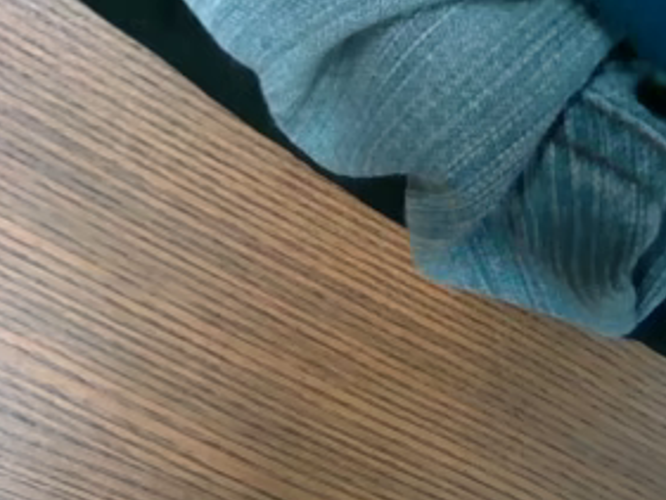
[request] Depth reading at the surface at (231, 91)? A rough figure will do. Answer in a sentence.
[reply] I'd estimate 6 inches.
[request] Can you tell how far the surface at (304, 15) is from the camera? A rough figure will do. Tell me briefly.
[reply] Around 4 inches.
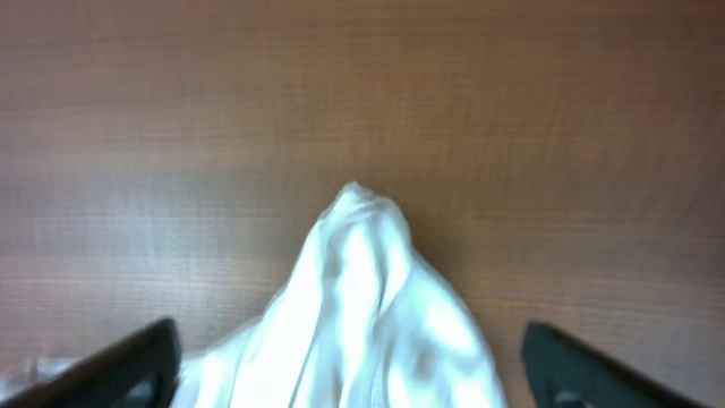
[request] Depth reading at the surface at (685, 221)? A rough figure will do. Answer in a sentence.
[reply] I'd estimate 7 inches.
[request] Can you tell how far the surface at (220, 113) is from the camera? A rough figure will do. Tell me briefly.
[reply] Around 8 inches.
